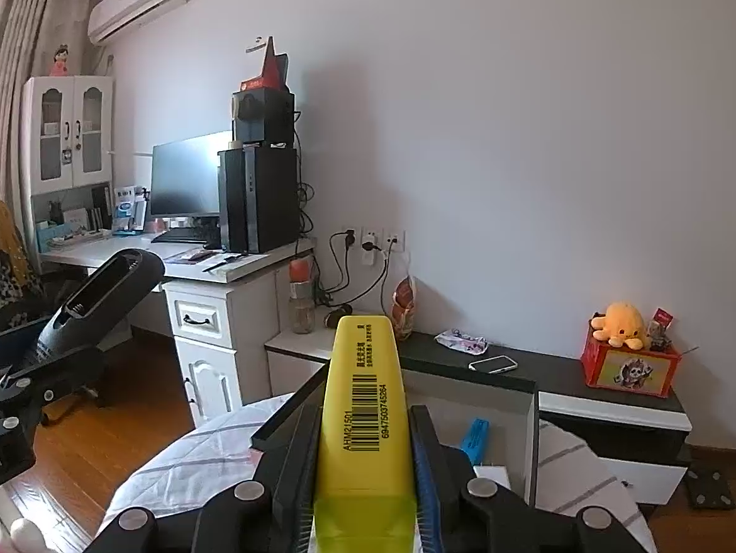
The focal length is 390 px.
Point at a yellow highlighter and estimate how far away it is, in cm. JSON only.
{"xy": [363, 501], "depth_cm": 8.2}
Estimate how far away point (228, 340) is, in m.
1.158
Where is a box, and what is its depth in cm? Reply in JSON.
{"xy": [643, 373], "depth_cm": 100.5}
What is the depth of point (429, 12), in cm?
106.1
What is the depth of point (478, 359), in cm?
128.2
